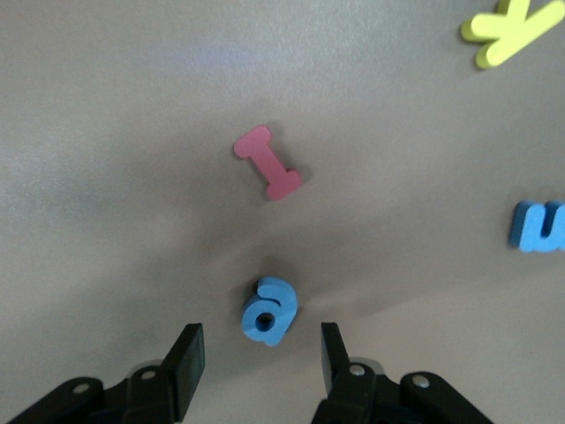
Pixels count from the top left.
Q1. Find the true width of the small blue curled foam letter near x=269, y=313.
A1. Probably around 2.3 centimetres.

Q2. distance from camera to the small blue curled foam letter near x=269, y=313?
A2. Around 17.2 centimetres.

